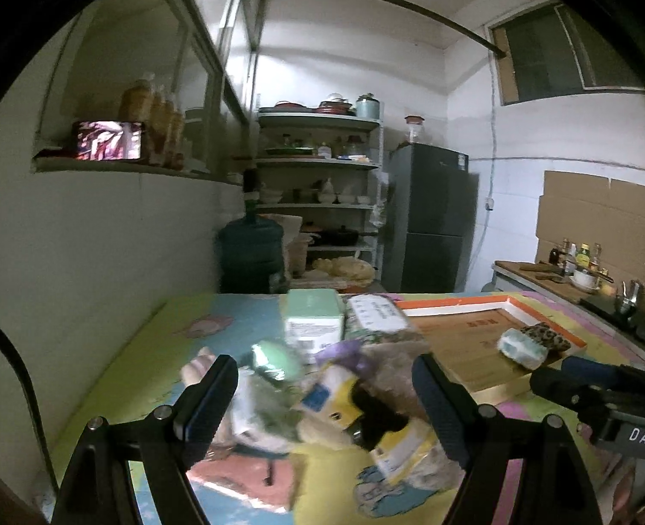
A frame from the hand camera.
Can you measure the green packet at 278,360 to the bagged package at 376,319? Answer: 121 mm
Give me the depth of the plush toy at 354,398. Answer: 169 mm
What distance separates the bagged package at 376,319 from the camera? Answer: 294 mm
what depth is the green packet at 278,360 at Answer: 258 mm
More than 1300 mm between the camera and the point at 477,284? Answer: yes
Figure out whether the point at 333,279 or the mint green box at 314,319 is nearer the camera. Answer: the mint green box at 314,319
From where this photo was taken, how far away is the dark fridge at 431,219? Answer: 1962 mm
How far away from the viewer does the point at 253,281 sit? Answer: 1034 mm
